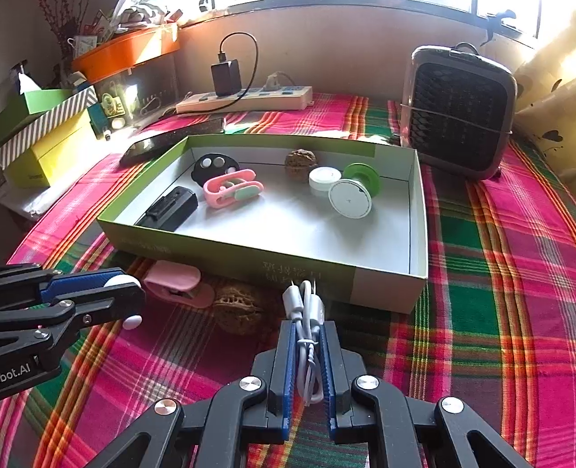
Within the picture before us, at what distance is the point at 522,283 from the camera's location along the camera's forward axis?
5.89 inches

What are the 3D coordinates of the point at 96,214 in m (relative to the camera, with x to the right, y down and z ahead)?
(-0.226, -0.029, 0.269)

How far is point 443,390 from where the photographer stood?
11.2 centimetres

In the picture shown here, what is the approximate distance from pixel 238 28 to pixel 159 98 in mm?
251

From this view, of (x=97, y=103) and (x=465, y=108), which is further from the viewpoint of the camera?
(x=97, y=103)

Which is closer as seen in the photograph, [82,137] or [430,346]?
[430,346]

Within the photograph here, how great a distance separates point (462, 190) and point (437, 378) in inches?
7.71

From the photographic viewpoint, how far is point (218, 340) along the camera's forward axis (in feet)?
0.487

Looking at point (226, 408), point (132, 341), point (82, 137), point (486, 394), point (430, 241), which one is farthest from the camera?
point (82, 137)

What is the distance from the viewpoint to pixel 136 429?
0.052m

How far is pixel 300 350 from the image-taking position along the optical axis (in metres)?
0.108

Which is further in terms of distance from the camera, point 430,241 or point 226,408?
point 430,241

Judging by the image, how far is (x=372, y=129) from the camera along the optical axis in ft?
1.157

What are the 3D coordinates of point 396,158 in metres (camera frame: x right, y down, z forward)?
(0.098, -0.071, 0.233)

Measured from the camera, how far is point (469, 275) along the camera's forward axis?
16.3 centimetres

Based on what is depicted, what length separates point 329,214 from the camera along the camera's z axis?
21.8 centimetres

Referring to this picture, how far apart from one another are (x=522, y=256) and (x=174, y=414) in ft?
0.842

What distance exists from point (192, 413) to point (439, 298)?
154 mm

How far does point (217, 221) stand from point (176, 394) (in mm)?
139

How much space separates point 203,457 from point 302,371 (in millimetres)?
64

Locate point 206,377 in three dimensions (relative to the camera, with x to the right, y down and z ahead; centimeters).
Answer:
(-4.6, 7.7, 13.2)

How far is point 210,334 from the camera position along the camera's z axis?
0.152 meters

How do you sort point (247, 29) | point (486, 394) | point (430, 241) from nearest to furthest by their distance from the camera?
point (486, 394), point (430, 241), point (247, 29)
